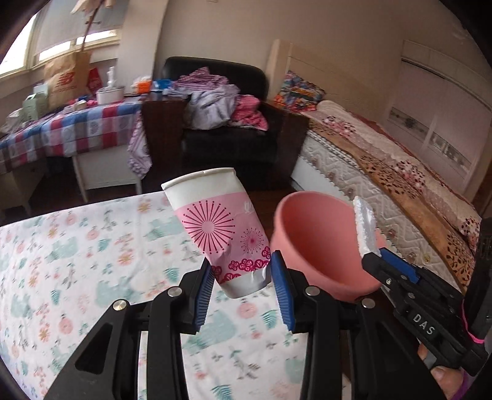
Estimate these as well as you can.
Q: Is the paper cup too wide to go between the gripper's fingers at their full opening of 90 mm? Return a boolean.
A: False
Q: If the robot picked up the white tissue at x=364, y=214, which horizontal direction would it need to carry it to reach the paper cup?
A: Left.
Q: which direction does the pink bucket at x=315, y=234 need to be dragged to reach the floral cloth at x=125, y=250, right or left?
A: Left.
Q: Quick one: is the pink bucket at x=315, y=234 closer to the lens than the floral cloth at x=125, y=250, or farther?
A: Farther.
